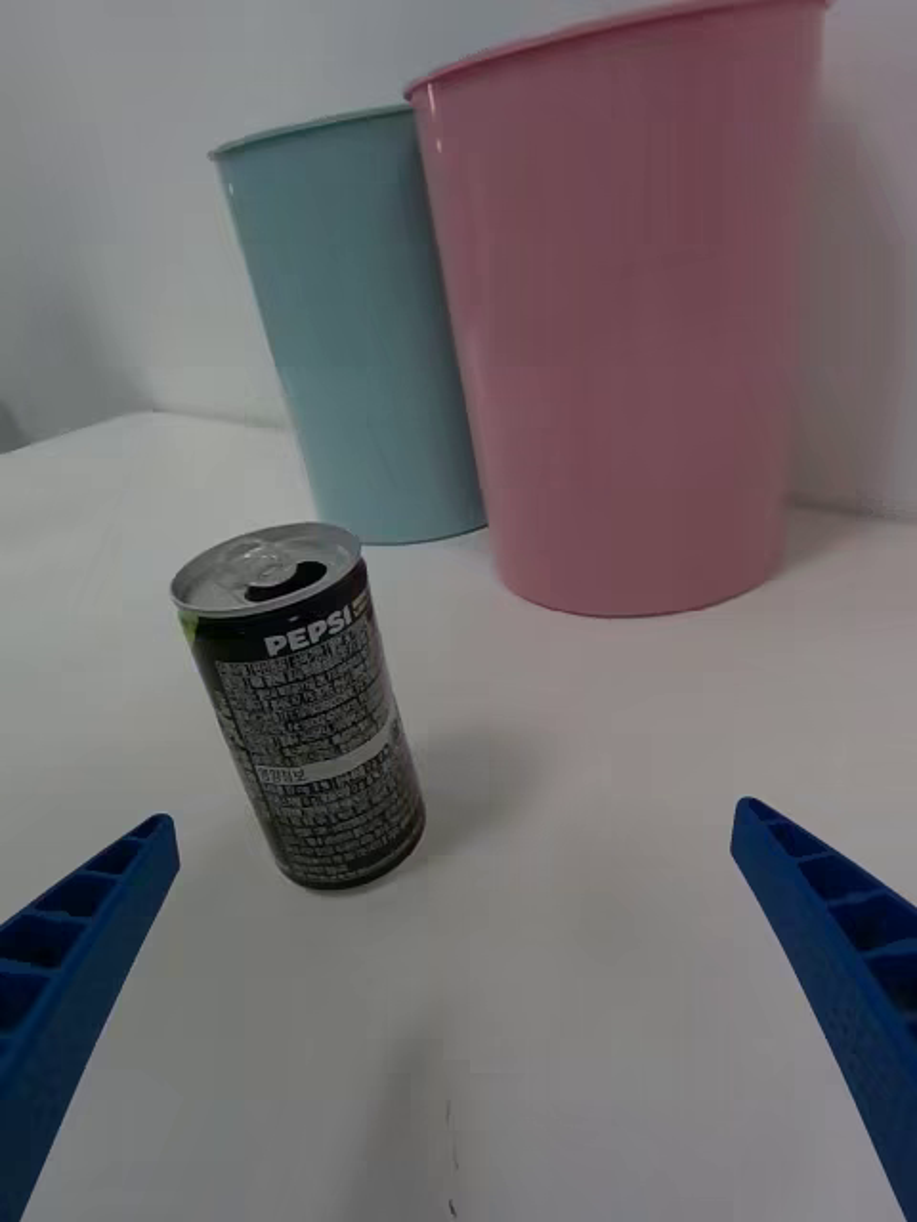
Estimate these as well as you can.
How long is the can at (306, 716), as best you can tell (centimeters)? Round it. Return JSON. -> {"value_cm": 11}
Width of the can at (306, 716) please. I need it in centimeters. Round it. Return JSON. -> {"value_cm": 5}
